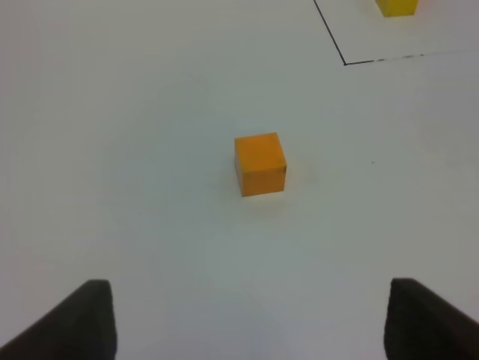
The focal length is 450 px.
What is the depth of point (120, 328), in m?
0.35
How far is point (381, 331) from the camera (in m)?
0.35
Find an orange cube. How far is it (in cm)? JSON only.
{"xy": [260, 163], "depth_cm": 40.3}
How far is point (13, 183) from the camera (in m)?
0.44
